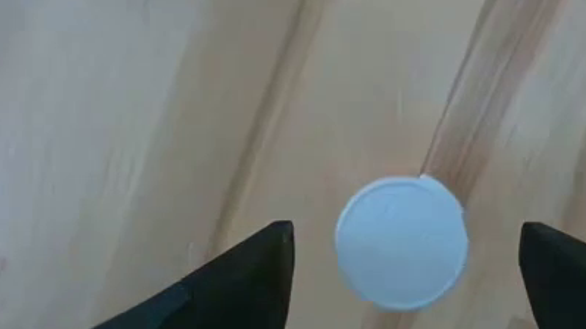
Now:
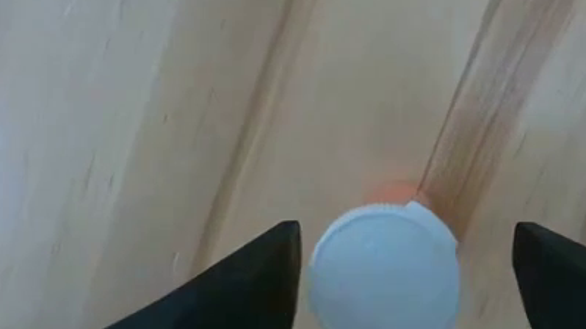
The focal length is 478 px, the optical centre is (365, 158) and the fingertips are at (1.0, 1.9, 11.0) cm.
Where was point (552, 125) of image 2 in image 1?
[537, 120]
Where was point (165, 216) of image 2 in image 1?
[180, 207]
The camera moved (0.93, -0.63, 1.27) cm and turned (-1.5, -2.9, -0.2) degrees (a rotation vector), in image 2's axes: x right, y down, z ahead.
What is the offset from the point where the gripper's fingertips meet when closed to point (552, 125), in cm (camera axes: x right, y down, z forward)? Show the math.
Same point in image 1: (537, 120)
Lens distortion: small
With the camera's turn undone = (537, 120) rotated by (1.5, 2.9, 0.2) degrees = (565, 107)
Parallax in y = 107 − 125 = -18 px
Pixels from centre = 107 − 158 = -51 px
Depth = (focal length × move down − pixels from centre × move ahead) ÷ parallax = (478 × (-0.63) − (-51) × 1.27) ÷ (-18) = (-301.14 − (-64.77)) ÷ (-18) = -236.37 ÷ (-18) = 13.1 cm
Right of the camera = (x − centre x) × depth ÷ focal length = (552 − 365) × 13.1 ÷ 478 = 5.1 cm
Down from the camera = (y − centre y) × depth ÷ focal length = (125 − 158) × 13.1 ÷ 478 = -0.9 cm
From the fingertips = (right, down, depth) − fingertips = (5.1, -0.9, 13.1) − (1.0, 1.9, 11.0) = (4.1, -2.8, 2.1) cm
Is that point where the fingertips would close? no
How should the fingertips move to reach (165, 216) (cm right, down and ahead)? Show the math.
Same point in image 1: (180, 207)
Lens distortion: small
With the camera's turn undone = (180, 207) rotated by (1.5, 2.9, 0.2) degrees = (208, 193)
Parallax in x = 208 − 165 = 43 px
Pixels from centre = 208 − 365 = -157 px
Depth = (focal length × move right − pixels from centre × move ahead) ÷ parallax = (478 × 0.93 − (-157) × 1.27) ÷ 43 = (444.54 − (-199.39)) ÷ 43 = 643.93 ÷ 43 = 15.0 cm
Right of the camera = (x − centre x) × depth ÷ focal length = (165 − 365) × 15.0 ÷ 478 = -6.3 cm
Down from the camera = (y − centre y) × depth ÷ focal length = (216 − 158) × 15.0 ÷ 478 = 1.8 cm
From the fingertips = (right, down, depth) − fingertips = (-6.3, 1.8, 15.0) − (1.0, 1.9, 11.0) = (-7.3, -0.1, 4.0) cm
Is that point where the fingertips would close? no
